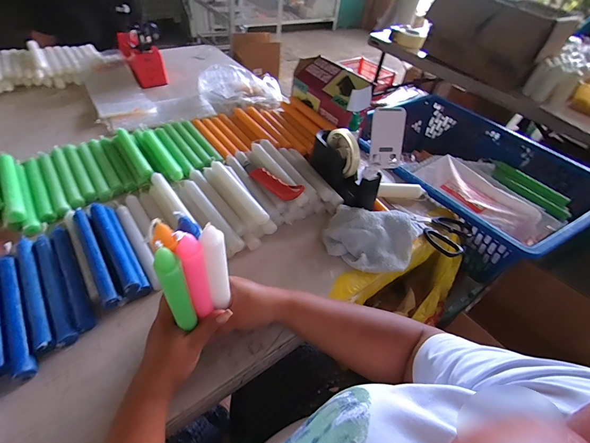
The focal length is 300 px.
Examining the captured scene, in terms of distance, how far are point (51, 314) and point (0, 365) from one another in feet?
0.221

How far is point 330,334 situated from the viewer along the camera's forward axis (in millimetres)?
394

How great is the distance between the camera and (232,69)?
2.809 ft

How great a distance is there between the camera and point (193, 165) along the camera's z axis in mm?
646

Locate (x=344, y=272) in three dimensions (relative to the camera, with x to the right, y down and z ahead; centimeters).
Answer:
(8.1, 8.4, 49.7)

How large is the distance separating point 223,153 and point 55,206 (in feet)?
1.065

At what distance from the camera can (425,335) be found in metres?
0.398

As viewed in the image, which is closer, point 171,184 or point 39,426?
point 39,426

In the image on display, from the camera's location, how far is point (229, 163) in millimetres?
644

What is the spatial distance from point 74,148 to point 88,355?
1.572 feet

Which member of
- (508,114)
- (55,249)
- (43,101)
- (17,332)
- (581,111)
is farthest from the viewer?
(508,114)

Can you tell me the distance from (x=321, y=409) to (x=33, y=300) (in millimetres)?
396

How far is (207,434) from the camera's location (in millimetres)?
665

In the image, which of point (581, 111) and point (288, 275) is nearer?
point (288, 275)

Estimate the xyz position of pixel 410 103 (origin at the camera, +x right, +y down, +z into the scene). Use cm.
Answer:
(41.5, -42.3, 109.1)

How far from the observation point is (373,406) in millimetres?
270

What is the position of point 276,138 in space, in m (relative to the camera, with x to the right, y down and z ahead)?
(-0.044, -0.198, 0.727)

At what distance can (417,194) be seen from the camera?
0.659 metres

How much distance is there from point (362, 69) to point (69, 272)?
7.204ft

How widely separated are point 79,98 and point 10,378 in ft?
2.520

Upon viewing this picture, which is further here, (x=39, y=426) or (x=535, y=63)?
(x=535, y=63)

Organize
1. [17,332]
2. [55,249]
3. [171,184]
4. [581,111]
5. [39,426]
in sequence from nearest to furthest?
[39,426]
[17,332]
[55,249]
[171,184]
[581,111]

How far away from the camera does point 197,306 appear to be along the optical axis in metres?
0.325
